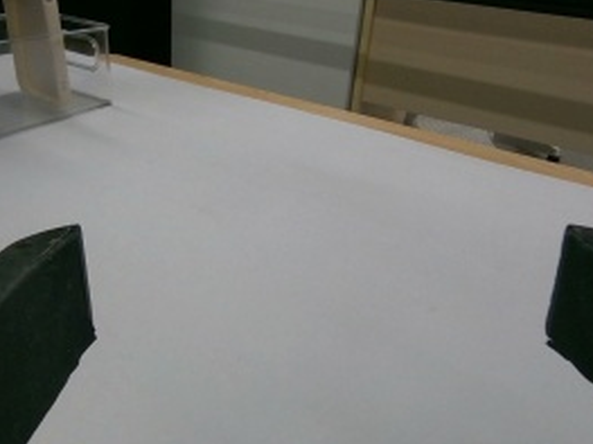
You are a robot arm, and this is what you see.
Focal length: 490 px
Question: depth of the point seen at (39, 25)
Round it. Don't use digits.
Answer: forty centimetres

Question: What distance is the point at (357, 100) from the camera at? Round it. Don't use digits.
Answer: one hundred sixty centimetres

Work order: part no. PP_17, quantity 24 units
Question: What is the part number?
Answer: PP_17

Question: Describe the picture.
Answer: A mostly empty white tabletop with a light wood edge is seen between two dark gripper fingers, with a clear container at the far left and panels in the background.

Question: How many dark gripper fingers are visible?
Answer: Two

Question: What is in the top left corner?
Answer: A clear container with a handle and a beige upright piece

